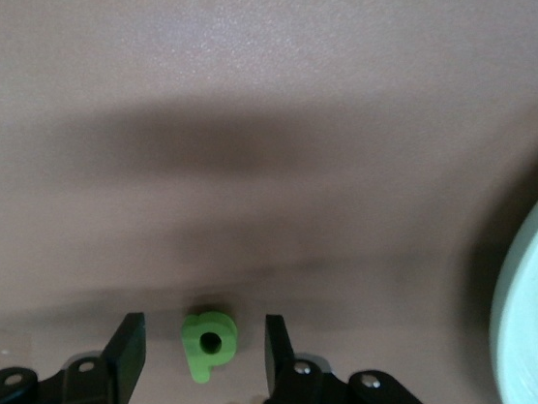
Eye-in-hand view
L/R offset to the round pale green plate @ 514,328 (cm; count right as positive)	12
